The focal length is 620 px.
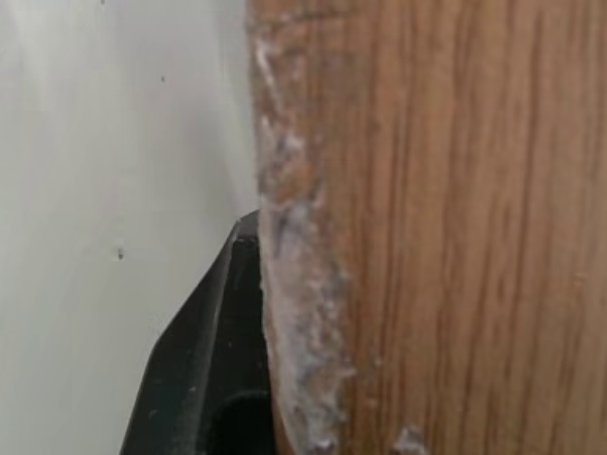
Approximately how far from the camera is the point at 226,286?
7.5 cm

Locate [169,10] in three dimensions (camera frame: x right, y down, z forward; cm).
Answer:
(-6.3, -10.2, 28.5)

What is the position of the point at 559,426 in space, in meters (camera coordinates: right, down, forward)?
(0.025, 0.019, 0.060)

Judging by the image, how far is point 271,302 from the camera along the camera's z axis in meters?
0.061

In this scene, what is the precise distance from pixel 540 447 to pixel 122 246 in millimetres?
201

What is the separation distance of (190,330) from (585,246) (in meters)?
0.043

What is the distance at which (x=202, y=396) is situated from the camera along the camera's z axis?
65 mm

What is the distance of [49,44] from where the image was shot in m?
0.202

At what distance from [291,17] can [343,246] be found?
0.021 m

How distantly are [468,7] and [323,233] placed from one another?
23 millimetres

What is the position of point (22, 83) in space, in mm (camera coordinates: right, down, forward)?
(-87, -45, 190)

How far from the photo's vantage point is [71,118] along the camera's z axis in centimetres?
21.3

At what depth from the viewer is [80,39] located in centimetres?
21.9

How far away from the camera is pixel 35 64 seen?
196mm

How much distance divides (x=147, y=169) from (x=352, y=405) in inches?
8.42

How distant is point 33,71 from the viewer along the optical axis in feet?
0.639

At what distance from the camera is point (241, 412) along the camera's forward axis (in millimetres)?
65
